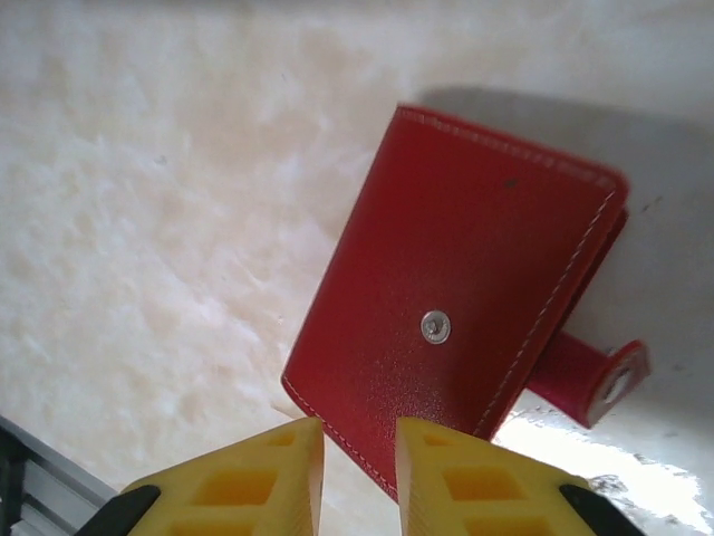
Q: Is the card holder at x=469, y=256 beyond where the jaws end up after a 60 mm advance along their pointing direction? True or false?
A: False.
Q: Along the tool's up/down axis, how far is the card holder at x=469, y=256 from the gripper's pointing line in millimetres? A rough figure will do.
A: 25 mm up.
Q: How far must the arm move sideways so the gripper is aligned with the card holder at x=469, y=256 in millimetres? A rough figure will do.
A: 29 mm to the right, approximately.
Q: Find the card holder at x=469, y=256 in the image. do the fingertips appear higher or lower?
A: In the image, the fingertips appear lower than the card holder at x=469, y=256.
